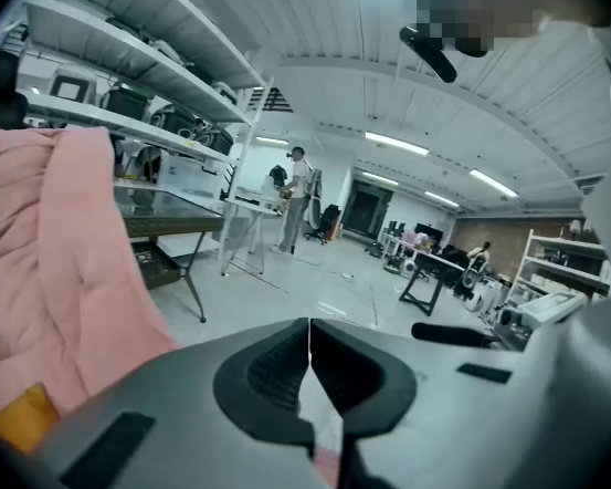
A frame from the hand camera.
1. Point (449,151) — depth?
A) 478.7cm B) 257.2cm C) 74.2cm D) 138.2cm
B
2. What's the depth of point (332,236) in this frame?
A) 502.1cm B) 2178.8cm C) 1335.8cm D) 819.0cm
A
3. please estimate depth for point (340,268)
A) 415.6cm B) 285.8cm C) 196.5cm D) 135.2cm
B
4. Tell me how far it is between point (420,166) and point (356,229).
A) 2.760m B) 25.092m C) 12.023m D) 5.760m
A
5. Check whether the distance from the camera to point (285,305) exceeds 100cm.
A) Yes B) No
A
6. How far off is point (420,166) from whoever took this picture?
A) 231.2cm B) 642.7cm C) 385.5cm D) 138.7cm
C
